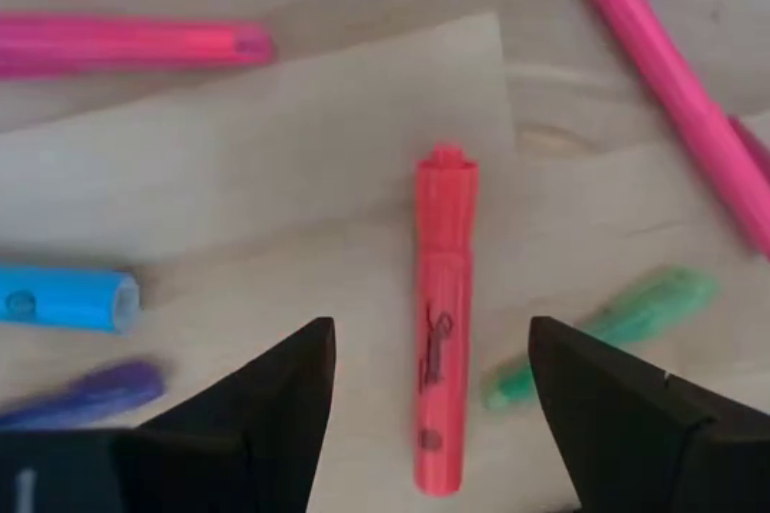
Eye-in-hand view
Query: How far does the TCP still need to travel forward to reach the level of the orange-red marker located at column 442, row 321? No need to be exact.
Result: roughly 0.03 m
